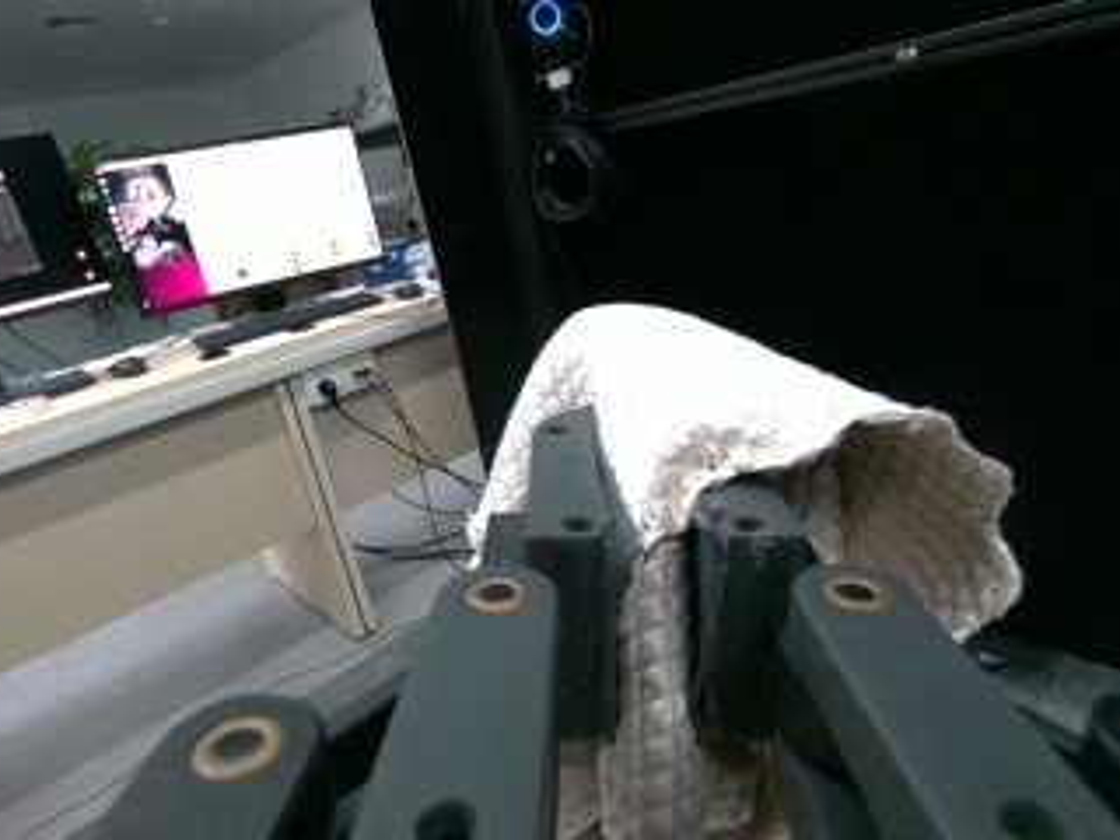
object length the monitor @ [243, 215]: 58.7 centimeters
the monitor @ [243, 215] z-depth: 184.7 centimeters
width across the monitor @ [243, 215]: 35.0 centimeters
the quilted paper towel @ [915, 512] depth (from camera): 12.4 centimeters
